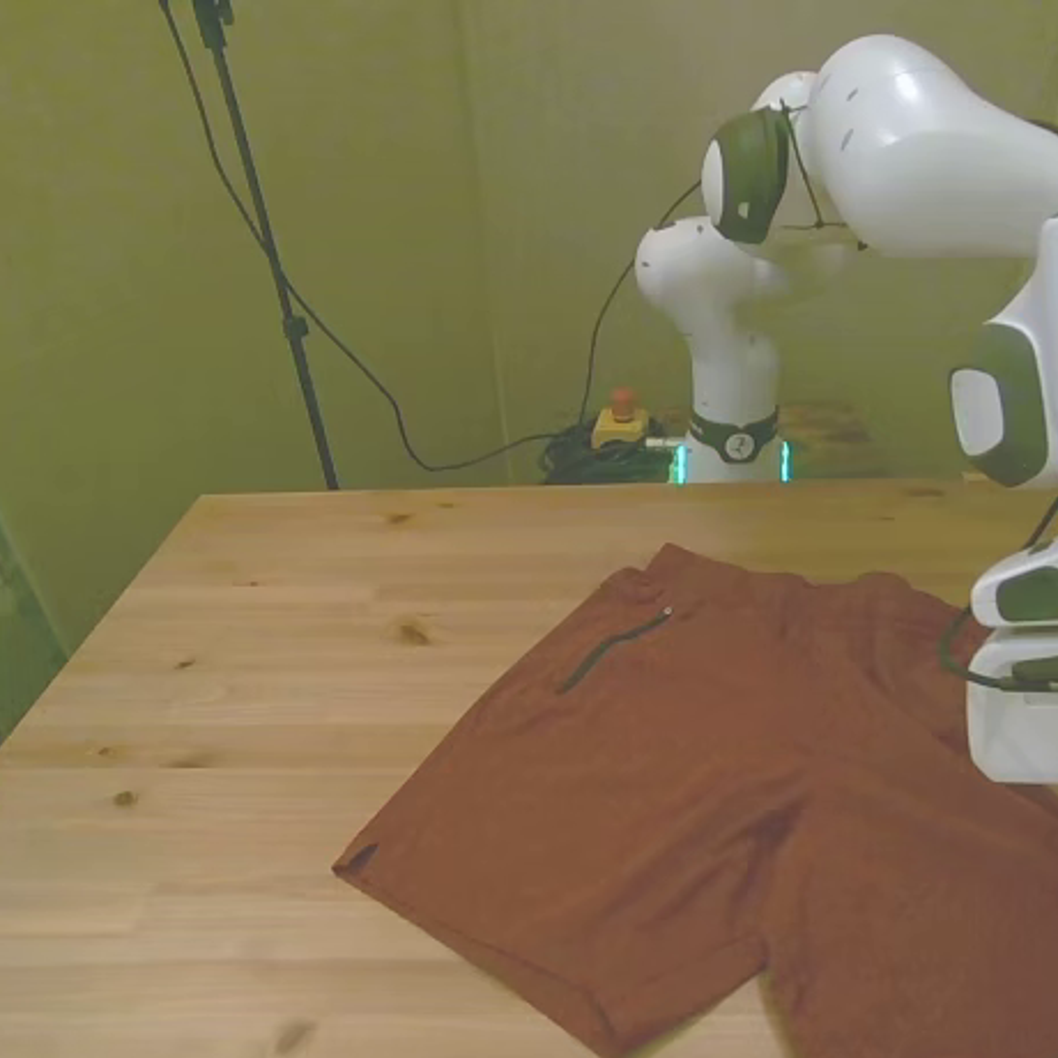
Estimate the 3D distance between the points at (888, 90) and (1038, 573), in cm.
35.2
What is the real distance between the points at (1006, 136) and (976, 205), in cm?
4.0
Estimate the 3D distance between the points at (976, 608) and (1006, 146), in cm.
30.8
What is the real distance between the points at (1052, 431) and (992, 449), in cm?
3.2
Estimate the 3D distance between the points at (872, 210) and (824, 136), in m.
0.068
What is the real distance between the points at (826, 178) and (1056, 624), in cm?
36.3
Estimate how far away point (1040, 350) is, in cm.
39.3
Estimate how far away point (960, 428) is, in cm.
46.2
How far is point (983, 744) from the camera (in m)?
0.424
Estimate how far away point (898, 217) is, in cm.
57.6
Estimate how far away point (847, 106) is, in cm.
58.7
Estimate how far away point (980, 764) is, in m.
0.427
